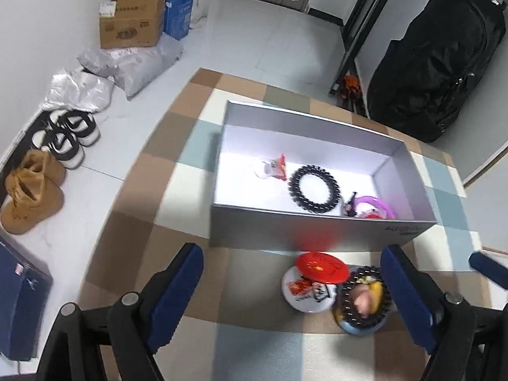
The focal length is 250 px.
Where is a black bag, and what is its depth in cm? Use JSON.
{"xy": [427, 73], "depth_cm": 42.4}
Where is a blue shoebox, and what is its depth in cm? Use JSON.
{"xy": [178, 7], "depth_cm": 85.9}
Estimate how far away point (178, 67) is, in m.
0.934
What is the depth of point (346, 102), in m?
1.101
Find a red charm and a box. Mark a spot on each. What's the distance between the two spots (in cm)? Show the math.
Red charm: at (318, 267), depth ≈ 17.8 cm
Box: at (254, 213), depth ≈ 13.8 cm
Gap across the image ≈ 6.2 cm
Depth gap = 17.8 - 13.8 = 4.0 cm
Total distance = √(gap across the image² + depth gap²) = √(6.2² + 4.0²) = 7.4 cm
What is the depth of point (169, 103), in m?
0.806
